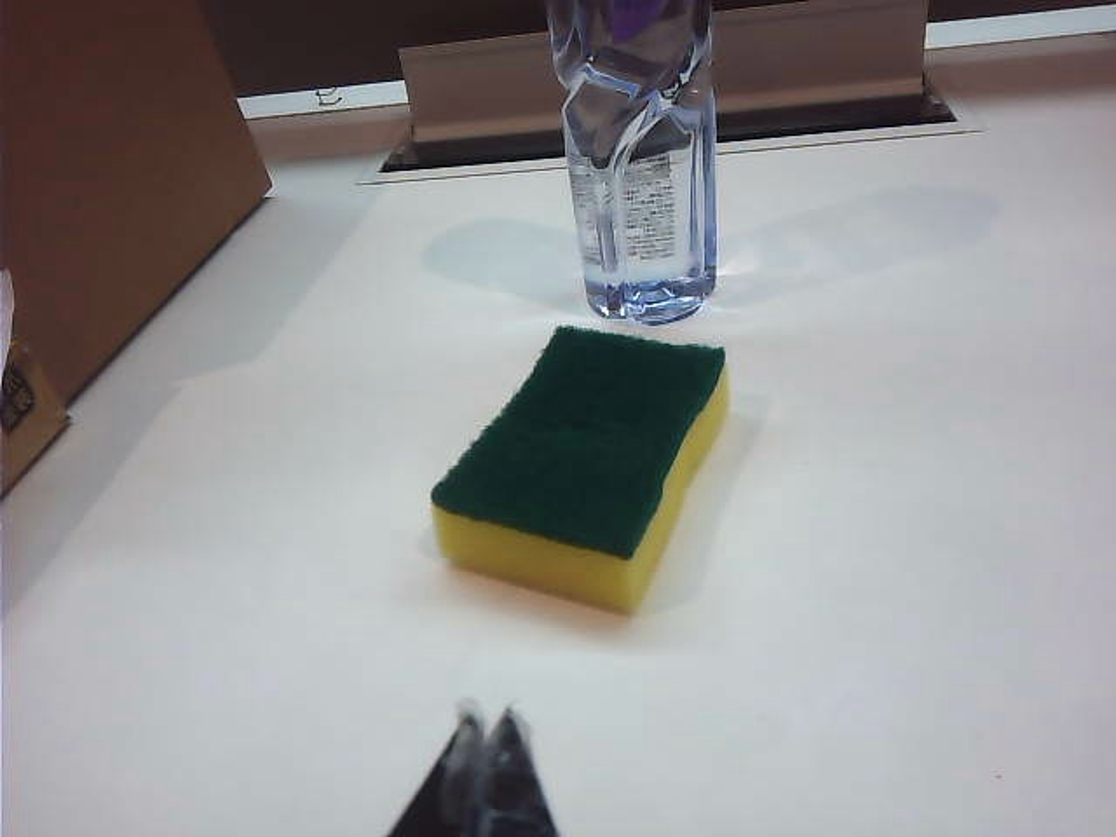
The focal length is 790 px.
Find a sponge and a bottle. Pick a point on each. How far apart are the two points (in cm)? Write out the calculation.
Sponge: at (560, 504), depth ≈ 23.9 cm
Bottle: at (633, 70), depth ≈ 28.9 cm
Offset in the image plane ≈ 15.4 cm
Depth offset = 28.9 − 23.9 = 5.0 cm
Straight-line distance = √(offset in the image plane² + depth offset²) = √(15.4² + 5.0²) = 16.2 cm
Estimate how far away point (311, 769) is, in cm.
21.4
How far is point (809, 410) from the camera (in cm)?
29.8
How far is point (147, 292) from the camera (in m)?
0.42
